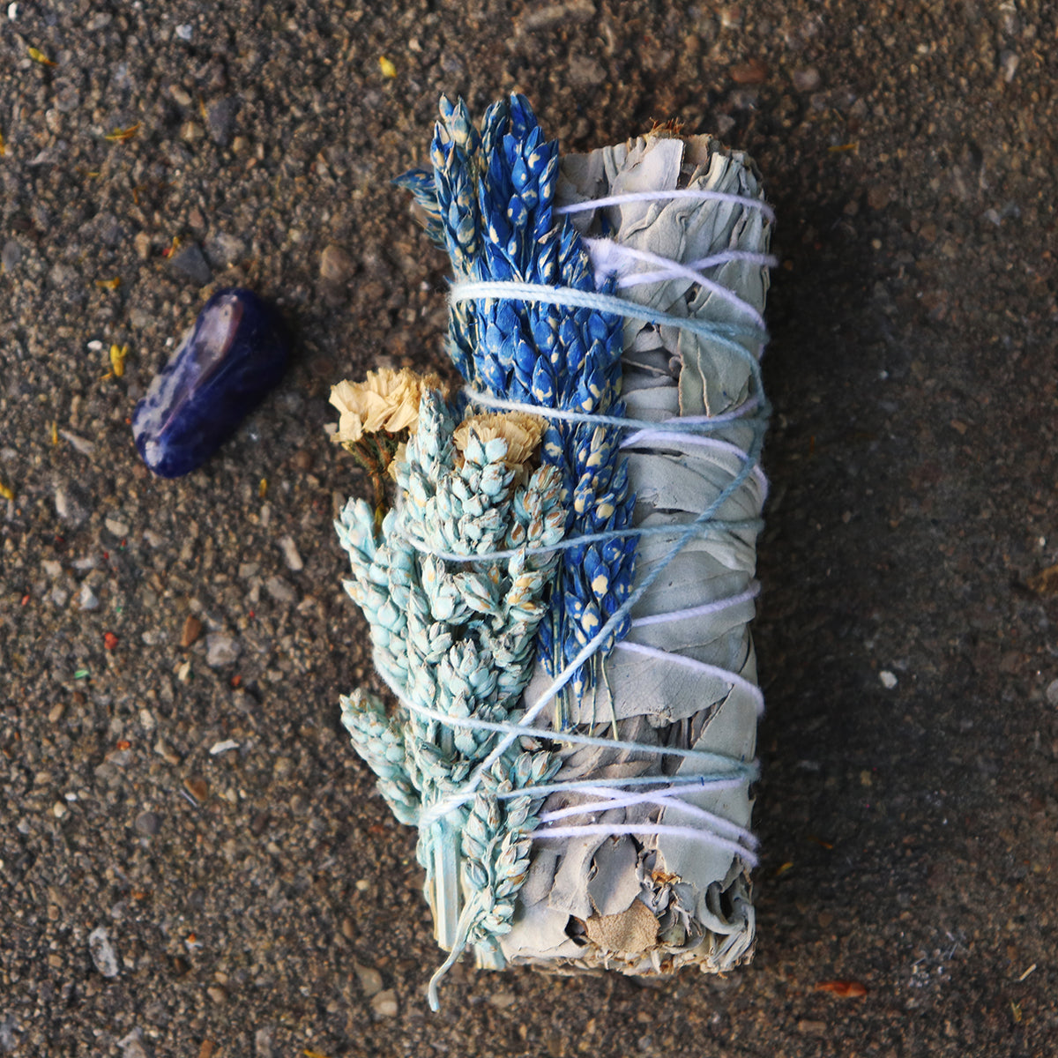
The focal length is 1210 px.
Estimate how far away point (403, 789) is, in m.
0.155
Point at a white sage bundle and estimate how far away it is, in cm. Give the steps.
Pixel: (573, 554)
Edge pixels: (567, 966), (580, 160)
Size in the image = sqrt((580 - 567)**2 + (966 - 160)**2) = 806 px
Actual size ~ 9.7 cm
Depth = focal length * actual size / size in the image = 1210 * 9.7 / 806 = 14.6 cm
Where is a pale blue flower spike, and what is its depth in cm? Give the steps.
Pixel: (455, 663)
Edge pixels: (438, 397), (459, 951)
Size in the image = sqrt((459 - 438)**2 + (951 - 397)**2) = 554 px
Actual size ~ 6.6 cm
Depth = focal length * actual size / size in the image = 1210 * 6.6 / 554 = 14.4 cm
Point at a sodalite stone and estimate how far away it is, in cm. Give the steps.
Pixel: (211, 382)
Edge pixels: (149, 466), (268, 303)
Size in the image = sqrt((268 - 149)**2 + (466 - 303)**2) = 202 px
Actual size ~ 2.9 cm
Depth = focal length * actual size / size in the image = 1210 * 2.9 / 202 = 17.4 cm
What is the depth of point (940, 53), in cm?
17.4
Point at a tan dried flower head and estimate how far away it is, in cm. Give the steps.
Pixel: (380, 402)
Edge pixels: (339, 419), (440, 379)
Size in the image = sqrt((440 - 339)**2 + (419 - 379)**2) = 109 px
Actual size ~ 1.3 cm
Depth = focal length * actual size / size in the image = 1210 * 1.3 / 109 = 14.4 cm
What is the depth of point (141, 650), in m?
0.179
